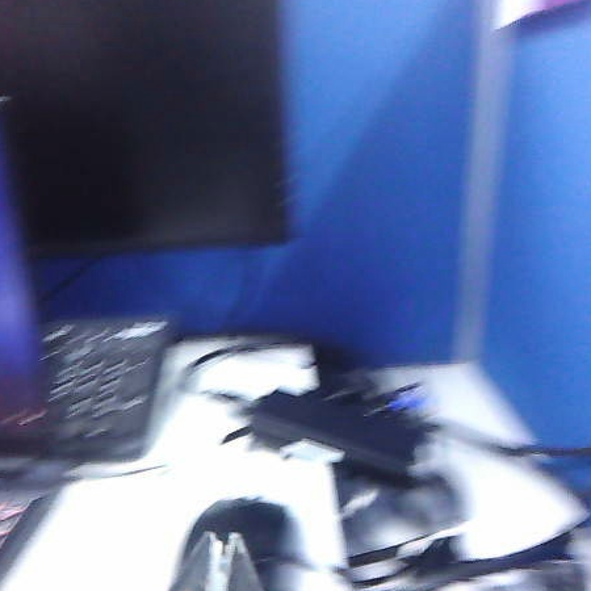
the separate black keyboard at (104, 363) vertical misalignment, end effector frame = 22.1 centimetres down
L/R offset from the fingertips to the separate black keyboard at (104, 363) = 14.4 centimetres left
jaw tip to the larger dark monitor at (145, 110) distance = 41.5 centimetres
